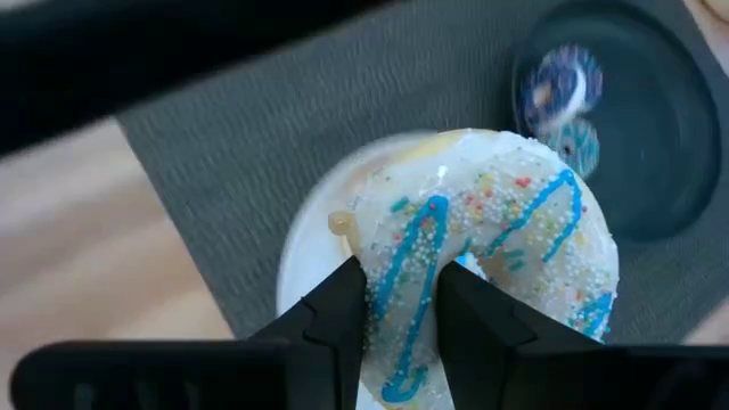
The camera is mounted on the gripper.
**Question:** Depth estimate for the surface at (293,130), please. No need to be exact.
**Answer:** 24 cm.

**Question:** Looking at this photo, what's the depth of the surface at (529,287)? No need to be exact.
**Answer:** 10 cm.

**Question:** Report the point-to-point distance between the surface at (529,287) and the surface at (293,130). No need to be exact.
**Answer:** 18 cm.

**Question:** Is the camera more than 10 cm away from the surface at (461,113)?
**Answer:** Yes.

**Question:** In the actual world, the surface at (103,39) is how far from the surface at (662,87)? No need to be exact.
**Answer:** 42 cm.

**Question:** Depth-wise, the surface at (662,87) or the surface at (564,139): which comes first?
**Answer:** The surface at (564,139).

